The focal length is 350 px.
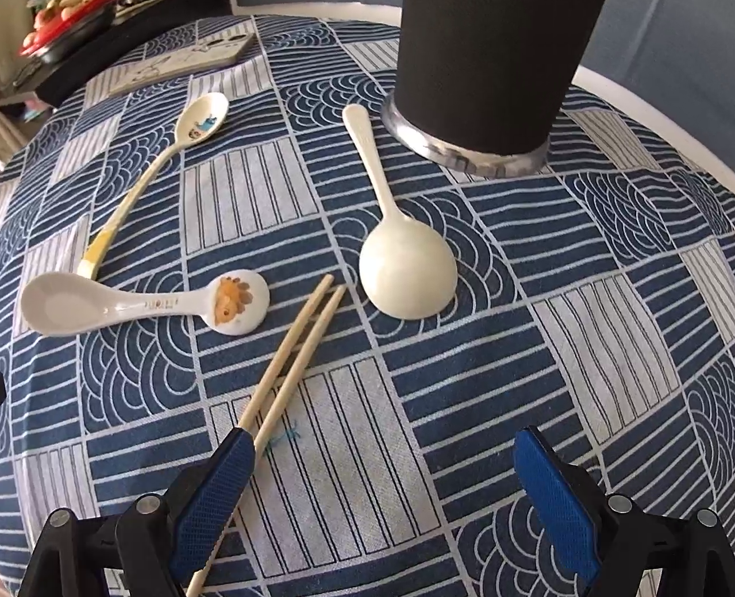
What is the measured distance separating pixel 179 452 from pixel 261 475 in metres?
0.038

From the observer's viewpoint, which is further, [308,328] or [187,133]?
[187,133]

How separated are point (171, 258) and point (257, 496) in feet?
0.403

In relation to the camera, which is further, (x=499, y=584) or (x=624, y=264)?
(x=624, y=264)

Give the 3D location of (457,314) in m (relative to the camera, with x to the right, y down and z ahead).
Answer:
(0.038, 0.006, 0.148)

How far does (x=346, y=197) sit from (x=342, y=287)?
0.179 ft

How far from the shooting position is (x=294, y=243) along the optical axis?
0.165m

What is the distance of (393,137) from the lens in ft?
0.670

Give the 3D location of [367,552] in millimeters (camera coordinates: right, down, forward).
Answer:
(-1, 91, 104)

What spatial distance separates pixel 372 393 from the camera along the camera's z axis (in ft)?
0.435

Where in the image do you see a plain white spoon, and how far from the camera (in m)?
[404,258], 0.146 m

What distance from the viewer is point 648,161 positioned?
0.723ft

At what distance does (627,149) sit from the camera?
0.721 ft

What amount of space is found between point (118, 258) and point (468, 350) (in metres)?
0.191

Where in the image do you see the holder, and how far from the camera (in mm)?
(501, 46), 124 mm

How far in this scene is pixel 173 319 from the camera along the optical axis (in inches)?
5.78

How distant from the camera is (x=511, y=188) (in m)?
0.185

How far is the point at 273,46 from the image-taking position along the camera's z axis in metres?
0.280

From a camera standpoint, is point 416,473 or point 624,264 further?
point 624,264
